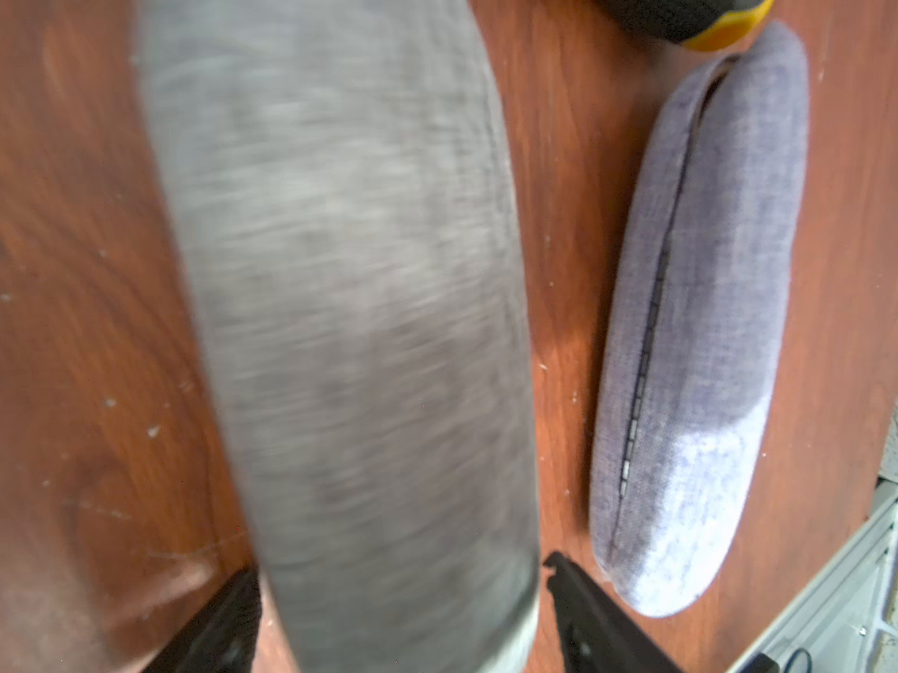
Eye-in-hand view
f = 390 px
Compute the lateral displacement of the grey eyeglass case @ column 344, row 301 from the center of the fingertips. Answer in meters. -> Approximately 0.011 m left.
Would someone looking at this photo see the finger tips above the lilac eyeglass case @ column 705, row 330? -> No.
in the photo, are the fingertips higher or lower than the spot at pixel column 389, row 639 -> In the photo, the fingertips appear higher than the spot at pixel column 389, row 639.
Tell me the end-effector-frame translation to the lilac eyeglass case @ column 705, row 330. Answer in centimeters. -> It's 7.4 cm right, 4.8 cm up and 2.8 cm forward.
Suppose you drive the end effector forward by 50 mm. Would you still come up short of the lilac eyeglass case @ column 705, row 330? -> No
